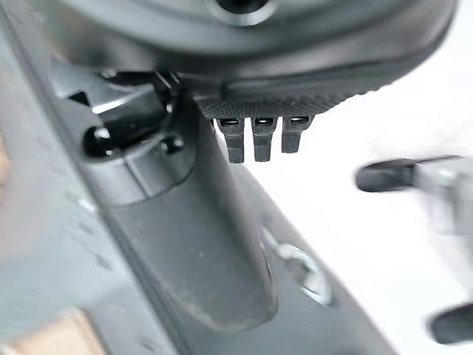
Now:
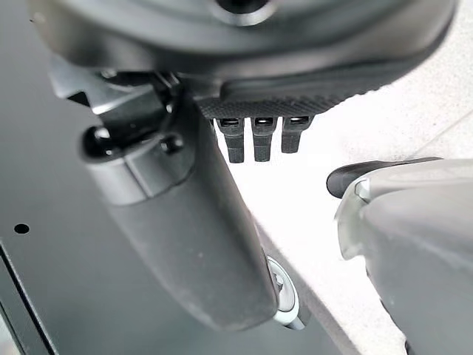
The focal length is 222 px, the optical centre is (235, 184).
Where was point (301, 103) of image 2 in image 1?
on the gripper
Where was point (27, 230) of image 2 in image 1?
hidden
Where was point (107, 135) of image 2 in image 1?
on the gripper
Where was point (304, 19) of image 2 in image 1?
on the gripper
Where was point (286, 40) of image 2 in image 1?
on the gripper
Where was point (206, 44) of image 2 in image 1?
on the gripper
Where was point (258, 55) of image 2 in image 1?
on the gripper
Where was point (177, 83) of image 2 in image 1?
on the gripper
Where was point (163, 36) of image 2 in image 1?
on the gripper
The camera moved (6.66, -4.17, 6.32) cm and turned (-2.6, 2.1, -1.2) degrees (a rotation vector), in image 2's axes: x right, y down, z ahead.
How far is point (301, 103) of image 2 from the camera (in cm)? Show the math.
Match in image 1: it moves with the camera, so can't triangulate
Depth by eye: about 7.2 cm
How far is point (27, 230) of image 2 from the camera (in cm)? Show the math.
Match in image 1: hidden, so can't triangulate
Depth by eye: about 24.6 cm
